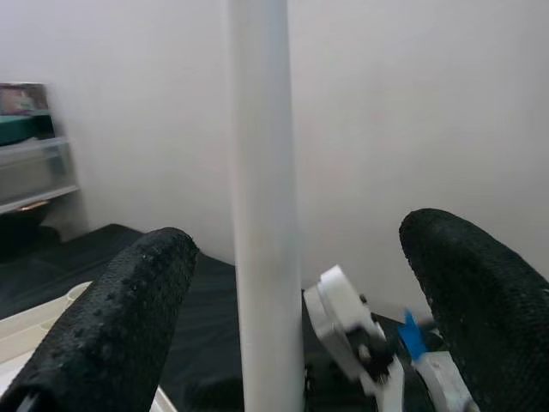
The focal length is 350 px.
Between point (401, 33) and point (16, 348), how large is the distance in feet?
2.160

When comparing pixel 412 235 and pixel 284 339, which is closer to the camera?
pixel 412 235

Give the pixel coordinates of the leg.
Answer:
[264, 207]

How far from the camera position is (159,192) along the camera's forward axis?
0.846 meters

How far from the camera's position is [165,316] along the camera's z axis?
0.250ft

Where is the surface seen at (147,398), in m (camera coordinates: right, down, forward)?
(-0.025, 0.038, 0.068)

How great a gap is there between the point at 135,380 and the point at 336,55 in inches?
21.31

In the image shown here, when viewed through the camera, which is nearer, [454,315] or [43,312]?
[454,315]

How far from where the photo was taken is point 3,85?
0.909 m

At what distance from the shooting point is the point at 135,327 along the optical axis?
6.5 cm

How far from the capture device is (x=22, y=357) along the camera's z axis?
44.6cm

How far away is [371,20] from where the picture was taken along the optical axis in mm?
482

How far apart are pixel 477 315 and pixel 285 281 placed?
98 millimetres

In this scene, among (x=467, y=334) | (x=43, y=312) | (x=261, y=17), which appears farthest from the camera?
(x=43, y=312)

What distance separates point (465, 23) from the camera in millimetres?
423

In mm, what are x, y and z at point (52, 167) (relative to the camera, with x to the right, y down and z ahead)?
(-581, -102, 900)

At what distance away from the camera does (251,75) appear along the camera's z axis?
137 millimetres

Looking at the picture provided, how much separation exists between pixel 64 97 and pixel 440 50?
943 millimetres
